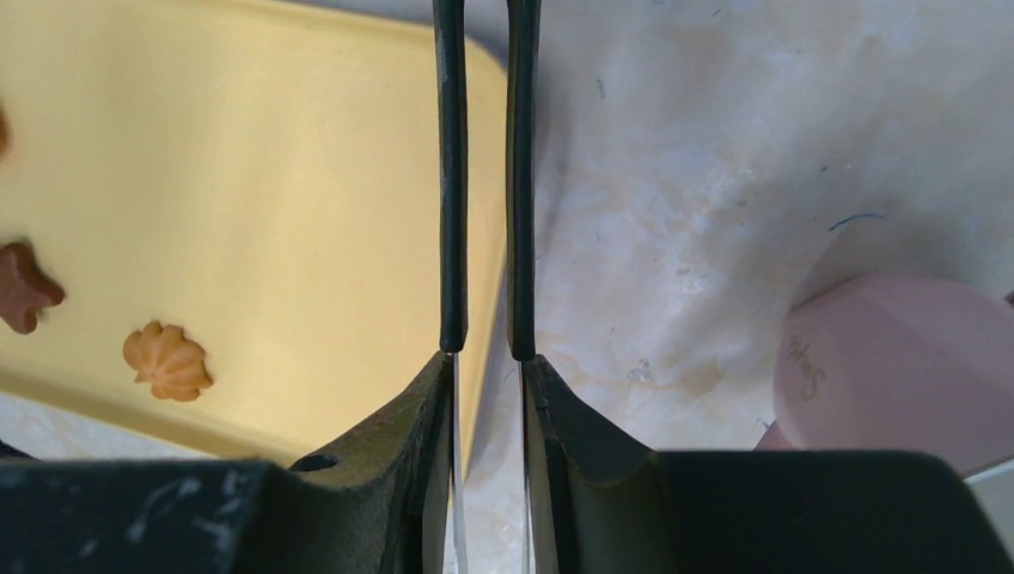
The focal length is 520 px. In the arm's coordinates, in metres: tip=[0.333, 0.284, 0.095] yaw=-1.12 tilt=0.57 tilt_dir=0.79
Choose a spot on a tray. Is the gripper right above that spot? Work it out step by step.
Tray: pixel (220, 191)
Spot straight below the gripper: (533, 281)
Error right in the image ~ -0.138 m
Error up in the image ~ 0.034 m
Image right, in the arm's axes = (cos(yaw), sin(yaw)) = (cos(-1.12), sin(-1.12)) = (0.436, -0.900)
Image up, in the arm's axes = (-sin(yaw), cos(yaw)) = (0.900, 0.436)
Move = error right * image right + error up * image up = -0.138 * (0.436, -0.900) + 0.034 * (0.900, 0.436) = (-0.030, 0.139) m
Goal = tip + move = (0.333, 0.284) + (-0.030, 0.139) = (0.303, 0.423) m
Distance to move = sqrt((-0.030)**2 + 0.139**2) = 0.142 m
Lined up (within 0.02 m)? 0.142 >= 0.02, so no
